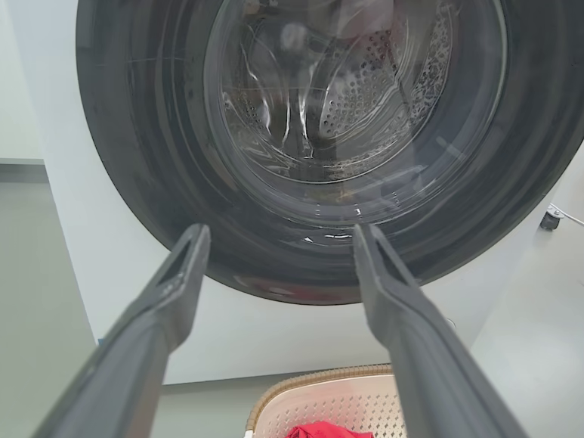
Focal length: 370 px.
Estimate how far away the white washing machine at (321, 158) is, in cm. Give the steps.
Real size ≈ 55.4 cm
Endpoints: (45, 158), (570, 158)
Size in the image = 570 - 45 = 525 px
Depth = focal length * real size / size in the image = 370 * 55.4 / 525 = 39.0 cm
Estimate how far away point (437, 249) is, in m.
0.444
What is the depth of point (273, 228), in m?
0.420
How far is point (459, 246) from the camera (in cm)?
44.6
